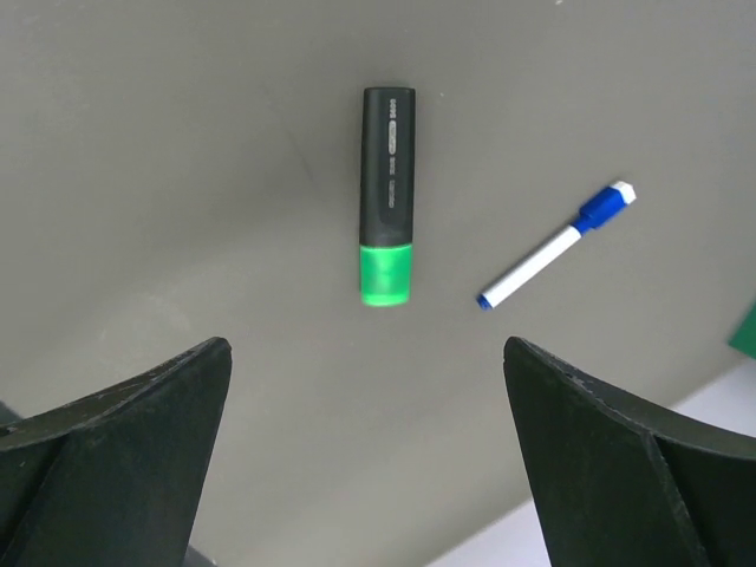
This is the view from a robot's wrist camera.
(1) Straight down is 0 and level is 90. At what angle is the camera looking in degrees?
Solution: 31 deg
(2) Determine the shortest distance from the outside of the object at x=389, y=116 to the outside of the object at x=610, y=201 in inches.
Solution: 2in
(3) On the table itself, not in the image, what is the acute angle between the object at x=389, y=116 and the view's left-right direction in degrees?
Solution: 88 deg
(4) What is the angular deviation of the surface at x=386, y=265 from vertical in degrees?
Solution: 82 deg
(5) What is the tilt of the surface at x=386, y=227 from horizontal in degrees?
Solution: 6 deg
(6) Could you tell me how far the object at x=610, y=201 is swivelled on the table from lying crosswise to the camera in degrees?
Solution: 36 deg
